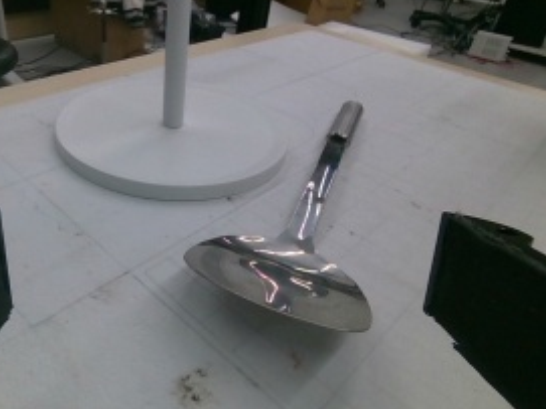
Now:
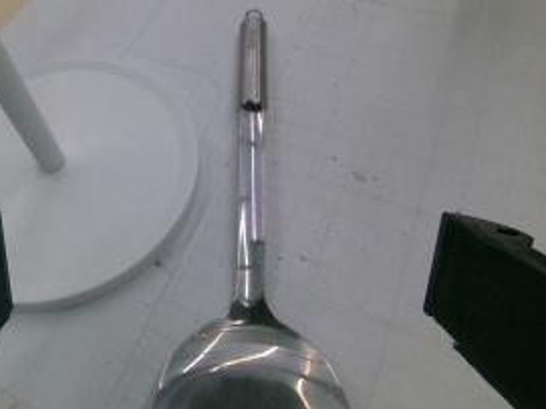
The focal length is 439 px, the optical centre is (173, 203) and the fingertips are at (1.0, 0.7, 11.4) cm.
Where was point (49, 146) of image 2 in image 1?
[179, 112]
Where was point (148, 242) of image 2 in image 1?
[223, 178]
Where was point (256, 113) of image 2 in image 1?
[340, 144]
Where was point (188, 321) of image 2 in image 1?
[241, 234]
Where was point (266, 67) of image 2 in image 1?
[356, 129]
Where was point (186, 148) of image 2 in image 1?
[277, 146]
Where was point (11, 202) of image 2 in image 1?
[130, 135]
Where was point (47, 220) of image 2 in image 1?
[154, 149]
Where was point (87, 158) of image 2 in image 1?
[199, 129]
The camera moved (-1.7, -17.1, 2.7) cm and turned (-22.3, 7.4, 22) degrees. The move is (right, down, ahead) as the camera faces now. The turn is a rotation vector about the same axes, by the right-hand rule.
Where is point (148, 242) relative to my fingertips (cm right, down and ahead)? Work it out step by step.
Match in image 1: (223, 178)
Lens distortion: small
Without the rotation = (223, 178) rotated by (22.3, -7.4, -22) degrees = (120, -10)
Parallax in y = -10 - 242 = -252 px
Pixels from centre = -10 - 203 = -213 px
Depth = (focal length * move down - pixels from centre * move ahead) / parallax = (439 * (-17.1) - (-213) * 2.7) / (-252) = (-7506.9 - (-575.1)) / (-252) = -6931.8 / (-252) = 27.5 cm
Right of the camera = (x - centre x) * depth / focal length = (148 - 173) * 27.5 / 439 = -1.6 cm
Down from the camera = (y - centre y) * depth / focal length = (242 - 203) * 27.5 / 439 = 2.4 cm
From the fingertips = (right, down, depth) - fingertips = (-1.6, 2.4, 27.5) - (1.0, 0.7, 11.4) = (-2.6, 1.7, 16.1) cm
If I closed now, would that point be between the fingertips? no
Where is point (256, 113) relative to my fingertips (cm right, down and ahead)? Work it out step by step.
Match in image 1: (340, 144)
Lens distortion: small
Without the rotation = (340, 144) rotated by (22.3, -7.4, -22) degrees = (227, -99)
Parallax in y = -99 - 113 = -212 px
Pixels from centre = -99 - 203 = -302 px
Depth = (focal length * move down - pixels from centre * move ahead) / parallax = (439 * (-17.1) - (-302) * 2.7) / (-212) = (-7506.9 - (-815.4)) / (-212) = -6691.5 / (-212) = 31.6 cm
Right of the camera = (x - centre x) * depth / focal length = (256 - 173) * 31.6 / 439 = 6.0 cm
Down from the camera = (y - centre y) * depth / focal length = (113 - 203) * 31.6 / 439 = -6.5 cm
From the fingertips = (right, down, depth) - fingertips = (6.0, -6.5, 31.6) - (1.0, 0.7, 11.4) = (5.0, -7.2, 20.2) cm
If I closed now, would that point be between the fingertips? no
